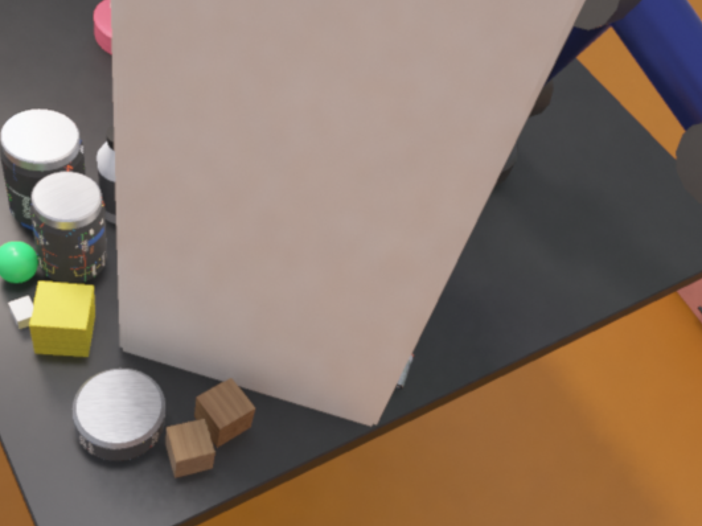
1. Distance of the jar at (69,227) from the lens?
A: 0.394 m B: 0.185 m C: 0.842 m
C
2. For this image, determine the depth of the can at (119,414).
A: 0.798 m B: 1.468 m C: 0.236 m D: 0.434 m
A
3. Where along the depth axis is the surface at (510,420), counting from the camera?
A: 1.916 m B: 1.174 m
A
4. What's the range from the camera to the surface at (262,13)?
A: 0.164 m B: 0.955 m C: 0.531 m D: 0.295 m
C
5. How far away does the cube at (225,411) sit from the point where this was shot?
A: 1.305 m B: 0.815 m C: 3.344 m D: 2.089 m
B
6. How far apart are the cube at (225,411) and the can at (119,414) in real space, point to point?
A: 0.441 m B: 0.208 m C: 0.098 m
C
